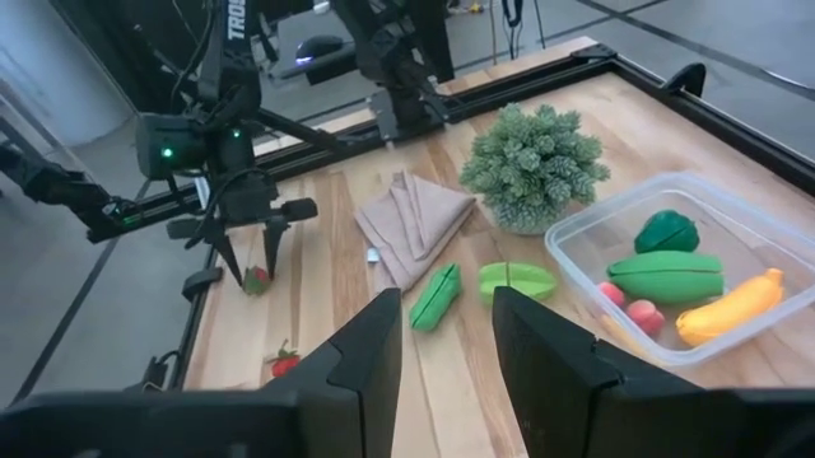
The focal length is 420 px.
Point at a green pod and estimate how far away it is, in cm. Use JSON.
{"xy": [666, 277], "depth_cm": 36.6}
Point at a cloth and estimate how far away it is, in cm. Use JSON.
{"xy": [411, 220], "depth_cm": 54.6}
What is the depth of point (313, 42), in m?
1.028
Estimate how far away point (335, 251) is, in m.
0.576
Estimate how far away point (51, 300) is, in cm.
216.7
